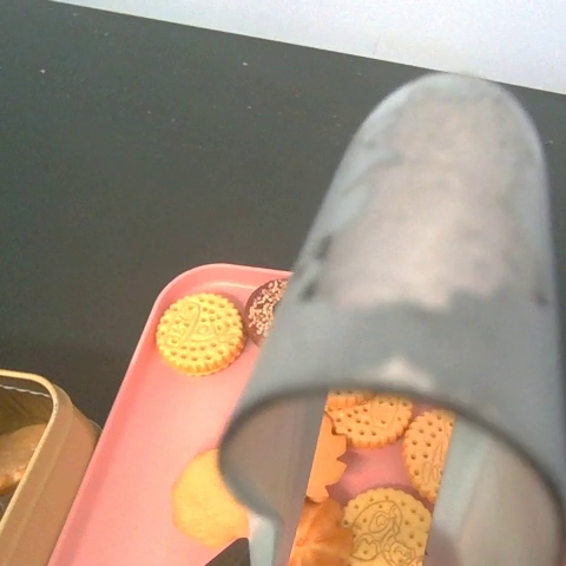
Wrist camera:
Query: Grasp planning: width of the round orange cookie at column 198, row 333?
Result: About 0.05 m across.
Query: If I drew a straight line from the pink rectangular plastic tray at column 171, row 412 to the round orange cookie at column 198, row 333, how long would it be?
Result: Roughly 0.04 m in a straight line.
